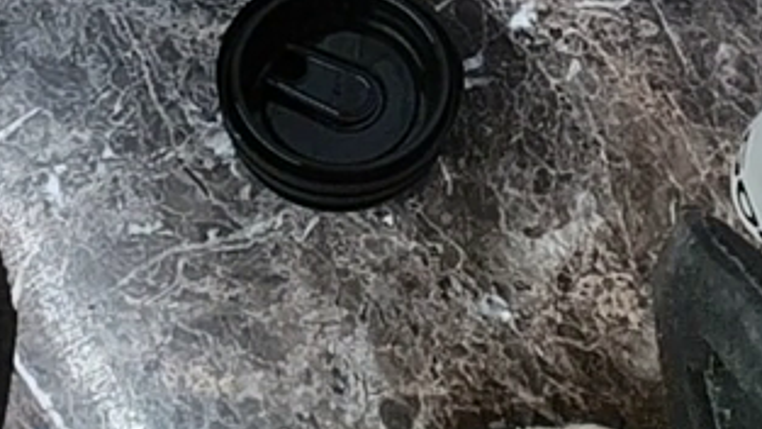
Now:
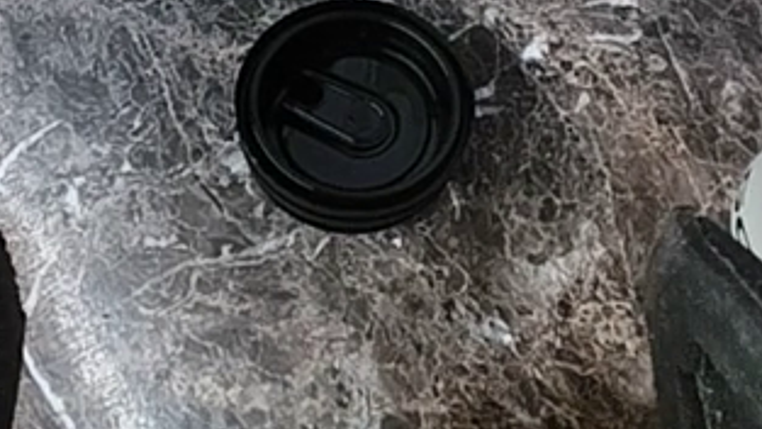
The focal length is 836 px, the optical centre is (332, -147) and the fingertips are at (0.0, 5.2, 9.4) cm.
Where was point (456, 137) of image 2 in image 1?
[445, 109]
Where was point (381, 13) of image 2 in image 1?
out of view
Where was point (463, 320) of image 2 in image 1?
[460, 298]
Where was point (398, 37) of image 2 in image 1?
[382, 8]
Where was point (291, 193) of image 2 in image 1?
[278, 170]
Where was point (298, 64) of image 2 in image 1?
[280, 38]
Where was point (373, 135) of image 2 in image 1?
[360, 108]
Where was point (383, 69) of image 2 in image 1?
[368, 42]
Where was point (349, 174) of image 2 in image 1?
[336, 149]
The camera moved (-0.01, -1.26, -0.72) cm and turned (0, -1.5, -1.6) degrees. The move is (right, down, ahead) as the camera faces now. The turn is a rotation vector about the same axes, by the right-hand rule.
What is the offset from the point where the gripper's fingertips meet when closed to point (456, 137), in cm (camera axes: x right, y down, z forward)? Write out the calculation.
Same point in image 1: (445, 109)
Lens distortion: too large to triangulate
Depth by eye ≈ 29.2 cm
Right of the camera ≈ 4.5 cm
Down from the camera ≈ 10.4 cm
From the fingertips = (right, down, depth) - fingertips = (4.5, 10.4, 29.2) - (0.0, 5.2, 9.4) = (4.5, 5.2, 19.8) cm
If I closed now, would that point be between the fingertips? no
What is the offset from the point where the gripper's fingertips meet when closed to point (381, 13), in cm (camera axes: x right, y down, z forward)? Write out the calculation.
Same point in image 1: out of view, so can't triangulate
Depth by eye ≈ 32.7 cm
Right of the camera = (x - centre x) × depth / focal length = (381 - 332) × 32.7 / 836 = 1.9 cm
Down from the camera = (y - centre y) × depth / focal length = (13 - (-147)) × 32.7 / 836 = 6.3 cm
From the fingertips = (right, down, depth) - fingertips = (1.9, 6.3, 32.7) - (0.0, 5.2, 9.4) = (1.9, 1.1, 23.3) cm
If I closed now, would that point be between the fingertips? no
